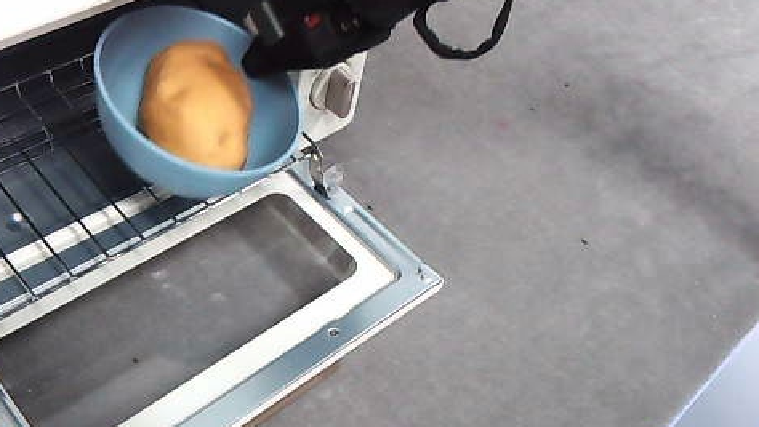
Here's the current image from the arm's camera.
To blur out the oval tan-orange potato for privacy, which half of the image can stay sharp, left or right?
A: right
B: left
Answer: A
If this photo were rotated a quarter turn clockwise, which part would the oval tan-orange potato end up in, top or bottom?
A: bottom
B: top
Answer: B
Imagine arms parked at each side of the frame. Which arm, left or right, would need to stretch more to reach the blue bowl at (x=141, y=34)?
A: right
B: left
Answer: A
